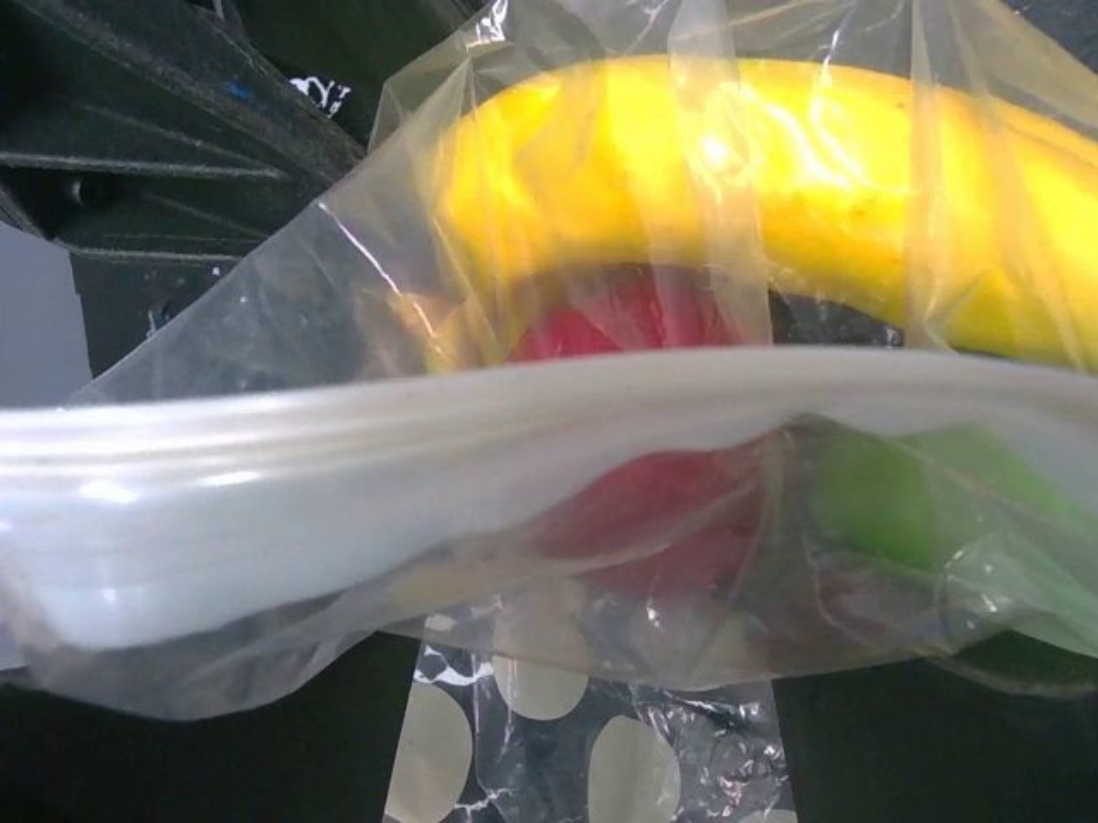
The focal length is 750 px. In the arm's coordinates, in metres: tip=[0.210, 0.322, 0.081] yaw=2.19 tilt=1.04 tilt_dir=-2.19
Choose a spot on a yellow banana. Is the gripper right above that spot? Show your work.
Yellow banana: at (970, 223)
Spot straight below the gripper: (707, 503)
Offset right in the image ~ 0.071 m
Offset up in the image ~ 0.043 m
Image right, in the arm's axes = (cos(yaw), sin(yaw)) = (cos(2.19), sin(2.19)) = (-0.580, 0.814)
Image up, in the arm's axes = (-sin(yaw), cos(yaw)) = (-0.814, -0.580)
Move = offset right * image right + offset up * image up = 0.071 * (-0.580, 0.814) + 0.043 * (-0.814, -0.580) = (-0.076, 0.033) m
Goal = tip + move = (0.210, 0.322) + (-0.076, 0.033) = (0.134, 0.355) m
Length of the move = sqrt((-0.076)**2 + 0.033**2) = 0.083 m
Lined up (within 0.02 m)? 0.083 >= 0.02, so no
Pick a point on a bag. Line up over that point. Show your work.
Bag: at (717, 175)
Spot straight below the gripper: (707, 503)
Offset right in the image ~ 0.039 m
Offset up in the image ~ 0.051 m
Image right, in the arm's axes = (cos(yaw), sin(yaw)) = (cos(2.19), sin(2.19)) = (-0.580, 0.814)
Image up, in the arm's axes = (-sin(yaw), cos(yaw)) = (-0.814, -0.580)
Move = offset right * image right + offset up * image up = 0.039 * (-0.580, 0.814) + 0.051 * (-0.814, -0.580) = (-0.064, 0.002) m
Goal = tip + move = (0.210, 0.322) + (-0.064, 0.002) = (0.146, 0.324) m
Length of the move = sqrt((-0.064)**2 + 0.002**2) = 0.064 m
Lined up before moving (within 0.02 m)? 0.064 >= 0.02, so no
